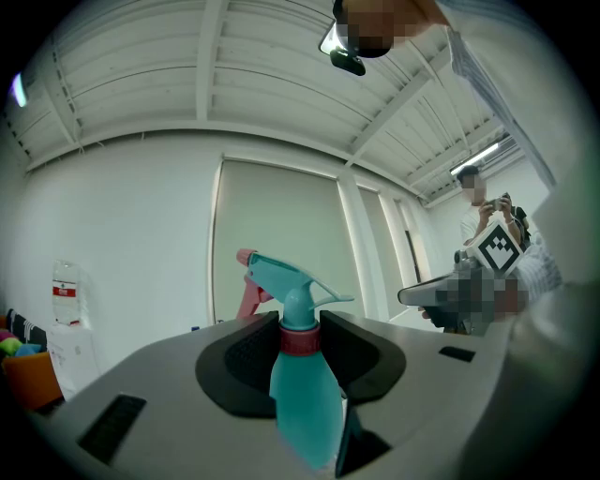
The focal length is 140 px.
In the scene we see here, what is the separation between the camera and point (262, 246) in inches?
49.78

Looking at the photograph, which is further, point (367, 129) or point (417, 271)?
point (417, 271)

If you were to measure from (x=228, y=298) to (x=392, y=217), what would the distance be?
2632mm

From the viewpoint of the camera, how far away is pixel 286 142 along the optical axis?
5.226 ft

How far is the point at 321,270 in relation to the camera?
142.9 centimetres

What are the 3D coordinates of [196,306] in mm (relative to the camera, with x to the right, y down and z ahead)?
(-687, 431, 766)

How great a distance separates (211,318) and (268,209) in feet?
3.590

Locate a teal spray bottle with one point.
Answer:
(301, 374)

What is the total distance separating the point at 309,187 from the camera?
1.728m

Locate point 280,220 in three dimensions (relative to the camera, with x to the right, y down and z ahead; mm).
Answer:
(-196, -209, 1418)

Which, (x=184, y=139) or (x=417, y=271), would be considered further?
(x=417, y=271)

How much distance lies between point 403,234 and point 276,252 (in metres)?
2.090

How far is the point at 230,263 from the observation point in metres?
1.101

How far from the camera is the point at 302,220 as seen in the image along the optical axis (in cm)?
152.3

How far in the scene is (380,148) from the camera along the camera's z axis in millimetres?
1806

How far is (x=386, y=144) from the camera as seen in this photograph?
68.03 inches

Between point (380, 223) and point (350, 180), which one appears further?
point (380, 223)

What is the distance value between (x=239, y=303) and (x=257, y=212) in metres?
0.846
